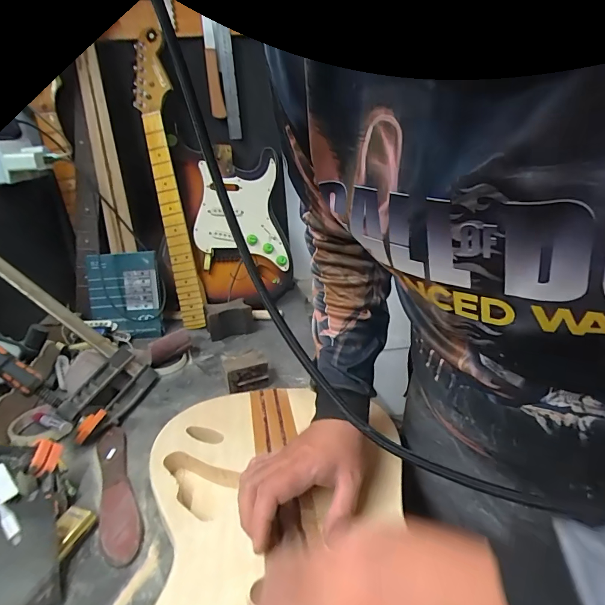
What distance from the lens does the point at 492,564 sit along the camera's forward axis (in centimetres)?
23.6

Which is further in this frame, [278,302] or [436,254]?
[278,302]

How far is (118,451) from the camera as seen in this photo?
56.0 cm

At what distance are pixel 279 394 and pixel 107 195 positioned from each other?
606 mm

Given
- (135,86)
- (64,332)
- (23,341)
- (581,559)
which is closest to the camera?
(581,559)

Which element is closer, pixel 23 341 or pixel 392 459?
pixel 392 459

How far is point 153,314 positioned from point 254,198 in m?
0.359

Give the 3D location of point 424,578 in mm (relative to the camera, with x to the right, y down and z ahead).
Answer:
(73, 164, 240)

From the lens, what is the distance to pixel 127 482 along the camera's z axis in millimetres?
510

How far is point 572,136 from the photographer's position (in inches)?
6.76

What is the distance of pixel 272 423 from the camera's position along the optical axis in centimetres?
55.3

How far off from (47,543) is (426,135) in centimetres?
52.0

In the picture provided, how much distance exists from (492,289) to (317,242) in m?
0.289

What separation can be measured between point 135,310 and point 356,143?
74.2 centimetres

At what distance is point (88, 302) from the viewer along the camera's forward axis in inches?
35.37

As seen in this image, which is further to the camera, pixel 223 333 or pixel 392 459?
pixel 223 333

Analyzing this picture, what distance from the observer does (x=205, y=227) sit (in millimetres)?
937

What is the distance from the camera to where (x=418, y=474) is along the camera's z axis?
0.509 m

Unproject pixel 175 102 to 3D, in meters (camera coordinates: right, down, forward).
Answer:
(-0.288, -0.453, 0.910)

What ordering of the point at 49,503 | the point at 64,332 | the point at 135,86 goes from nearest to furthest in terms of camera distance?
the point at 49,503
the point at 64,332
the point at 135,86

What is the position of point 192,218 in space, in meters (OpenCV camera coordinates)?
(-0.252, -0.194, 0.922)

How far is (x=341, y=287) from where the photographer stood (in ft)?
1.580
